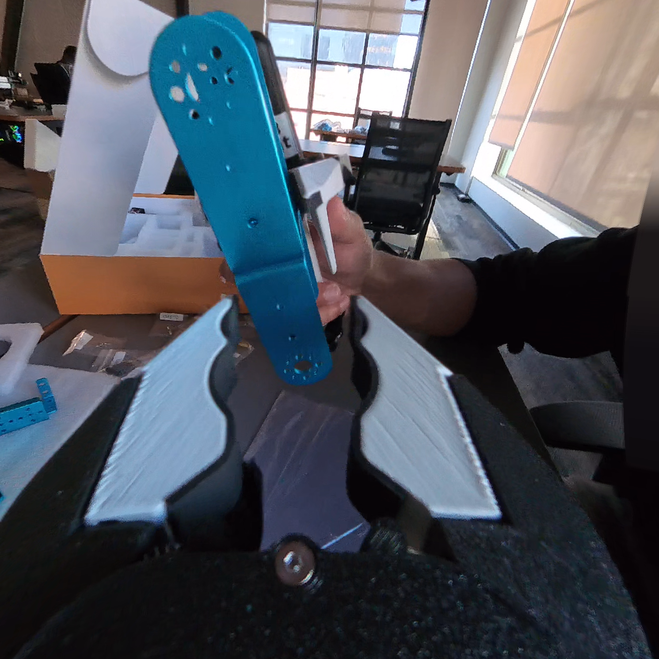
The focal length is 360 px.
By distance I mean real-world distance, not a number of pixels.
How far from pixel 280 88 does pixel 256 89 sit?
0.176 metres

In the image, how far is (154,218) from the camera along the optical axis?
2.034 feet

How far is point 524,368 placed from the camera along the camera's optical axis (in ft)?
6.161

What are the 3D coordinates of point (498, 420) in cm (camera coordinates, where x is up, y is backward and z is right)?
(-2.0, -8.3, 3.7)

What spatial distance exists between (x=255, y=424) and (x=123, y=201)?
29.8 cm

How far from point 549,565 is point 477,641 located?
0.020m

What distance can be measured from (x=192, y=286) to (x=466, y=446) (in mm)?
455

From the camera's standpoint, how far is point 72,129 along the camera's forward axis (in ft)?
1.143

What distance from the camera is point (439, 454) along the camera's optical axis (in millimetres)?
74

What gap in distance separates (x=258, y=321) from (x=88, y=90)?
369 mm

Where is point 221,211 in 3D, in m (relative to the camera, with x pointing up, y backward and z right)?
(0.039, -0.115, -0.036)

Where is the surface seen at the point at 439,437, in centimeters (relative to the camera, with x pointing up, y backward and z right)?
(-2.3, -7.8, 2.3)

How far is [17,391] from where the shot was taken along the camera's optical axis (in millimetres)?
326

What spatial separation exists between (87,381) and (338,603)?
15.69 inches

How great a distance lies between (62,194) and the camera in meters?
0.378

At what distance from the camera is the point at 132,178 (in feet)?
1.256

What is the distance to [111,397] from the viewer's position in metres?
0.081

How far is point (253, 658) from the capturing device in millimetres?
42
